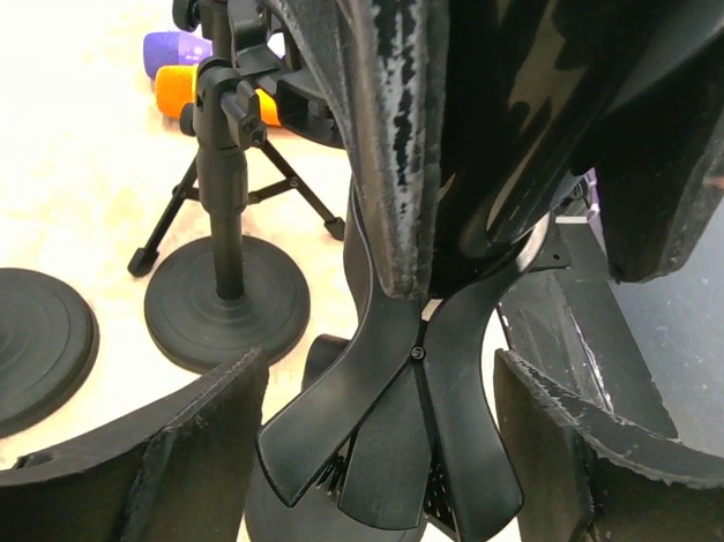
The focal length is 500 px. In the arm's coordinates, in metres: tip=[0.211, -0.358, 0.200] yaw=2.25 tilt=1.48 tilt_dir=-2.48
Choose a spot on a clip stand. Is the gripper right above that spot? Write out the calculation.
Clip stand: at (1, 356)
Where the gripper would land: (379, 362)
Gap right in the image ~ -0.194 m
Gap up in the image ~ 0.064 m
Image right, in the arm's axes = (cos(yaw), sin(yaw)) = (cos(2.25), sin(2.25)) = (-0.628, 0.778)
Image up, in the arm's axes = (-sin(yaw), cos(yaw)) = (-0.778, -0.628)
Move = gap right * image right + gap up * image up = -0.194 * (-0.628, 0.778) + 0.064 * (-0.778, -0.628) = (0.072, -0.191) m
Target = tip + move = (0.211, -0.358) + (0.072, -0.191) = (0.283, -0.549) m
Length of the move = sqrt(0.072**2 + (-0.191)**2) = 0.204 m
Lined up (within 0.02 m)? 0.204 >= 0.02, so no
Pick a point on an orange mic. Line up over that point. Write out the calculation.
Orange mic: at (176, 80)
Where the gripper would land: (379, 362)
Gap right in the image ~ -0.157 m
Gap up in the image ~ 0.307 m
Image right, in the arm's axes = (cos(yaw), sin(yaw)) = (cos(2.25), sin(2.25)) = (-0.628, 0.778)
Image up, in the arm's axes = (-sin(yaw), cos(yaw)) = (-0.778, -0.628)
Move = gap right * image right + gap up * image up = -0.157 * (-0.628, 0.778) + 0.307 * (-0.778, -0.628) = (-0.140, -0.315) m
Target = tip + move = (0.211, -0.358) + (-0.140, -0.315) = (0.071, -0.673) m
Length of the move = sqrt((-0.140)**2 + (-0.315)**2) = 0.345 m
Lined up already (within 0.02 m)? 0.345 >= 0.02, so no
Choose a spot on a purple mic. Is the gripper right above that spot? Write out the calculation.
Purple mic: at (172, 46)
Where the gripper would land: (379, 362)
Gap right in the image ~ -0.171 m
Gap up in the image ~ 0.350 m
Image right, in the arm's axes = (cos(yaw), sin(yaw)) = (cos(2.25), sin(2.25)) = (-0.628, 0.778)
Image up, in the arm's axes = (-sin(yaw), cos(yaw)) = (-0.778, -0.628)
Move = gap right * image right + gap up * image up = -0.171 * (-0.628, 0.778) + 0.350 * (-0.778, -0.628) = (-0.165, -0.353) m
Target = tip + move = (0.211, -0.358) + (-0.165, -0.353) = (0.046, -0.711) m
Length of the move = sqrt((-0.165)**2 + (-0.353)**2) = 0.390 m
Lined up (within 0.02 m)? 0.390 >= 0.02, so no
